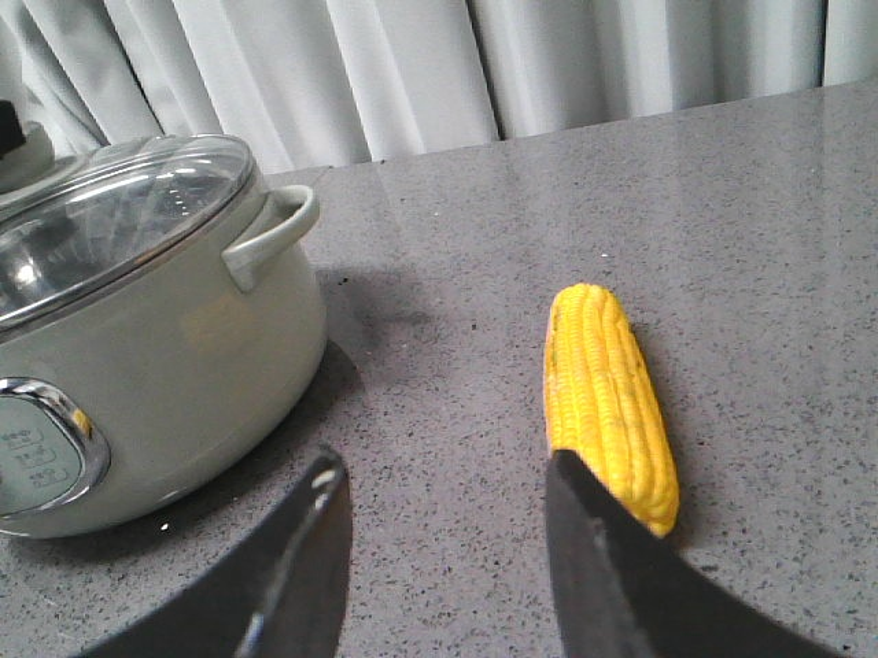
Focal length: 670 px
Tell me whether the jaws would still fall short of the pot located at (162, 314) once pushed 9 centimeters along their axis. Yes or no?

Yes.

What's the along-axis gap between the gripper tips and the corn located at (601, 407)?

Around 15 centimeters forward.

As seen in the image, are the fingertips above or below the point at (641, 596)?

In the image, the fingertips are above the point at (641, 596).

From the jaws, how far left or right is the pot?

About 13 centimeters left.

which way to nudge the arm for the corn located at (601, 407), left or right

It's right for the corn located at (601, 407).

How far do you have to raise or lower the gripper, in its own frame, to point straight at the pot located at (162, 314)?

The TCP, moving up or down in the gripper's frame to center on the pot located at (162, 314), needs to go 4 centimeters down.

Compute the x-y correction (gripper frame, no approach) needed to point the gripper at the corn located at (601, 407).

The gripper should go 7 centimeters right and 6 centimeters down.

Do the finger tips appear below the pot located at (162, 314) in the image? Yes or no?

Yes.

